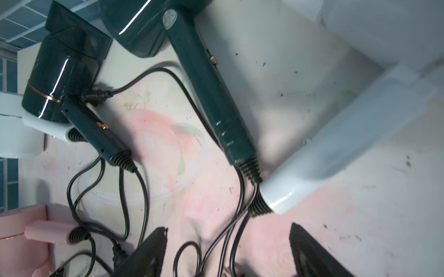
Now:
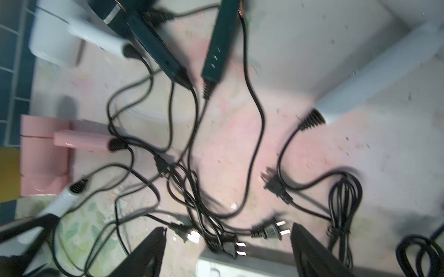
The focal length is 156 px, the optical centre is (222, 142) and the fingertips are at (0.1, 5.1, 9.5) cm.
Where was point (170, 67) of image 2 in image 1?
[107, 153]
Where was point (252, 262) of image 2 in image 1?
out of view
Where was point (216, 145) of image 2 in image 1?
[171, 232]
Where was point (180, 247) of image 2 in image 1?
out of view
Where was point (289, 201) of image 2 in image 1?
out of view
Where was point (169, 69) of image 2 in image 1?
[107, 155]
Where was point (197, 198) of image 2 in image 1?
out of view
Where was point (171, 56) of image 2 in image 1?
[108, 139]
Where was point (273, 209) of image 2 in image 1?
out of view
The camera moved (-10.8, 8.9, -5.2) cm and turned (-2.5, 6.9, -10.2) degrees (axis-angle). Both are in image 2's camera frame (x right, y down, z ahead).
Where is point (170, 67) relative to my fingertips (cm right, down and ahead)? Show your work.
Same point in image 1: (107, 153)
Lens distortion: small
Corrected for the turn = (107, 153) rotated by (2.5, -6.9, 10.2) degrees = (75, 123)
Disparity in x = 75 - 170 = -95 px
Pixels from centre = 75 - 222 = -147 px
Depth = (focal length * move right - pixels from centre * move ahead) / disparity = (156 * (-10.8) - (-147) * (-5.2)) / (-95) = (-1684.8 - 764.4) / (-95) = -2449.2 / (-95) = 25.8 cm
Right of the camera ≈ -8.8 cm
Down from the camera ≈ -11.6 cm
From the fingertips = (right, down, depth) - fingertips = (-8.8, -11.6, 25.8) - (0.1, 5.1, 9.5) = (-8.9, -16.7, 16.3) cm
Would the fingertips close on that exact spot? no
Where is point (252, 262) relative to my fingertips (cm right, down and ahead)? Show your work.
Same point in image 1: out of view, so can't triangulate
Estimated depth ≈ 23.5 cm
Right of the camera ≈ 4.4 cm
Down from the camera ≈ 16.9 cm
From the fingertips = (right, down, depth) - fingertips = (4.4, 16.9, 23.5) - (0.1, 5.1, 9.5) = (4.3, 11.8, 14.0) cm
Would the fingertips close on that exact spot? no
